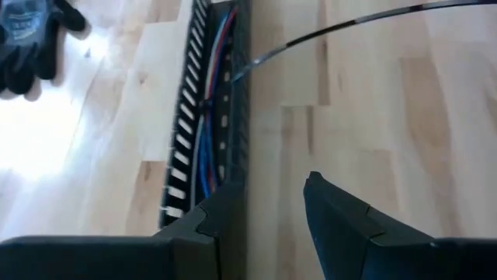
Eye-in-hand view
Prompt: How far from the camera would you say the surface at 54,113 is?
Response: 28.1cm.

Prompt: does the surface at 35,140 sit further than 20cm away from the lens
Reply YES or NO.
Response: YES.

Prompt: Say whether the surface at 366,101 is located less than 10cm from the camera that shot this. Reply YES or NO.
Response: NO.

